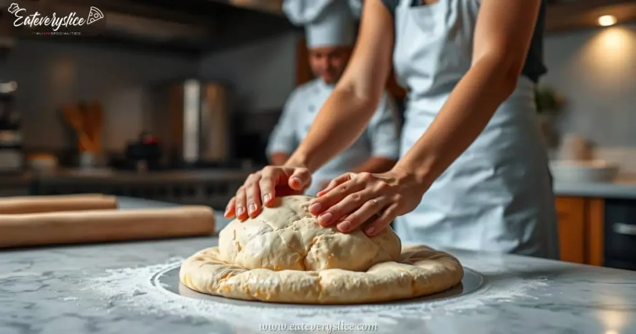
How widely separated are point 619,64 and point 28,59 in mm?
3618

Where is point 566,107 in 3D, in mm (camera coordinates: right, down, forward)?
(1252, -299, 3016)

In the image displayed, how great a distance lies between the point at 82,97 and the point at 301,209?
389 cm

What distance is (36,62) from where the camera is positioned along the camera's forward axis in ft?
13.4

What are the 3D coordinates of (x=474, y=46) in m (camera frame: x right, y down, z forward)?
(0.27, -0.21, 1.05)

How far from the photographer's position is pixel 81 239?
43.9 inches

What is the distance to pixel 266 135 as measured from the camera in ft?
14.6

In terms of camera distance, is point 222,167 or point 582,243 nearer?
point 582,243

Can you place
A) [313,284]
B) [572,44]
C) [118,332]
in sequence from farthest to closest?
[572,44] → [313,284] → [118,332]

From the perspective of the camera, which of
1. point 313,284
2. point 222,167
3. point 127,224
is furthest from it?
point 222,167

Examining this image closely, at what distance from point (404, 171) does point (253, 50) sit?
3.83m

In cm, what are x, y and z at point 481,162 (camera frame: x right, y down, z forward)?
(35, -1, 127)

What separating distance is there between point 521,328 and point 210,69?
464 cm

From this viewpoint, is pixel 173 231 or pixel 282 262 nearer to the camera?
pixel 282 262

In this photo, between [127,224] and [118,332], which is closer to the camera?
[118,332]

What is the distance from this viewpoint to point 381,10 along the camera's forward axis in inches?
53.1

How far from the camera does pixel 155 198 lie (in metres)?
3.42

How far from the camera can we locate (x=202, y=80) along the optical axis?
15.5ft

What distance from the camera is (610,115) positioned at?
2855mm

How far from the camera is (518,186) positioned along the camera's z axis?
48.6 inches

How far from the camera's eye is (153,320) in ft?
1.94

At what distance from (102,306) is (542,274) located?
1.89 feet

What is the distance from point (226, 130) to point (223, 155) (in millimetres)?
186
